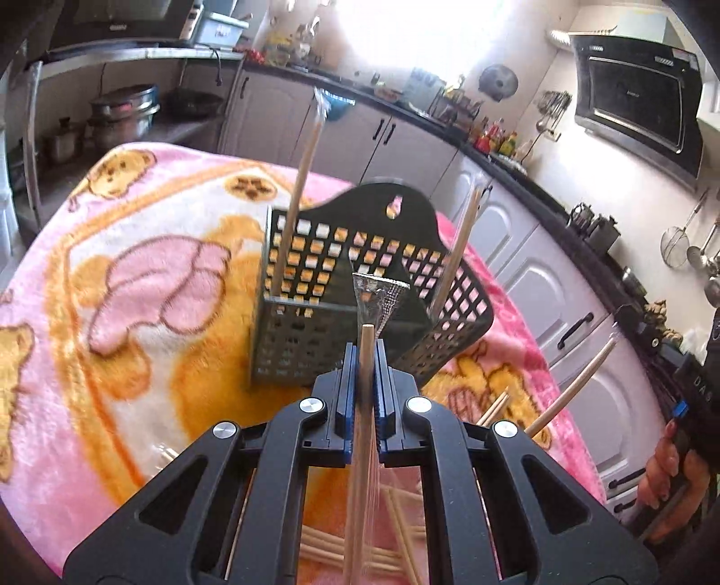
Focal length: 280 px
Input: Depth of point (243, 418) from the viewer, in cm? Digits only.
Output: 18.1
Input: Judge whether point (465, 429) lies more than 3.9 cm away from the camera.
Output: Yep
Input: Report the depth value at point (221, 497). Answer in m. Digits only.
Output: 0.045
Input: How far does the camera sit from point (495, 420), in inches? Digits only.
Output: 10.8
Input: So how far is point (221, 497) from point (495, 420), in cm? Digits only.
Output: 31.8
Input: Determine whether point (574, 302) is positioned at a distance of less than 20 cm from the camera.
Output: Nope
